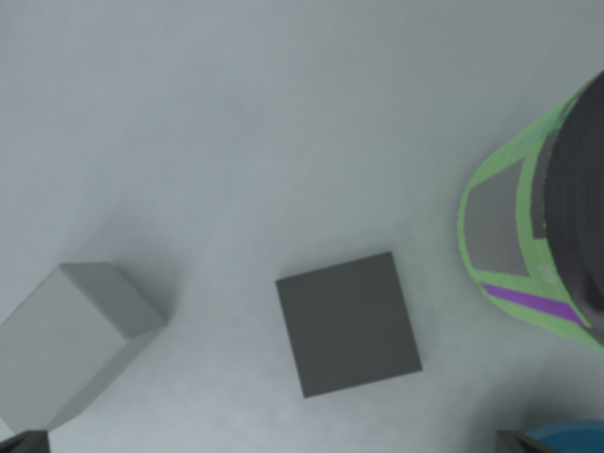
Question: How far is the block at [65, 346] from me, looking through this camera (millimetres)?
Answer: 189

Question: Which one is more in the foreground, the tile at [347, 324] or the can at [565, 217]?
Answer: can

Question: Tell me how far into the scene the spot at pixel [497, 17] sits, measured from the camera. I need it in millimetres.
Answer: 218

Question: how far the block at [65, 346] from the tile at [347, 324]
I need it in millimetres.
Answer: 101

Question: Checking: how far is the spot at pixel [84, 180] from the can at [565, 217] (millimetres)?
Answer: 191

